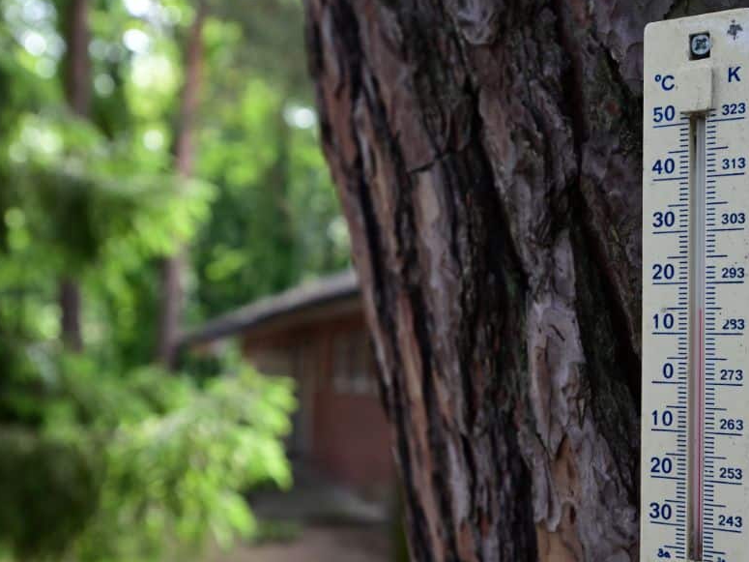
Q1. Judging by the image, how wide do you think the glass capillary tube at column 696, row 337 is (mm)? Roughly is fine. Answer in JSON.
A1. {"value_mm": 4}

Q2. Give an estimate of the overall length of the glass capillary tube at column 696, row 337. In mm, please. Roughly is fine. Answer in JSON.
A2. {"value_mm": 134}

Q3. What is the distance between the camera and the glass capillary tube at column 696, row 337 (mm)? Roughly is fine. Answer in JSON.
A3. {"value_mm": 474}

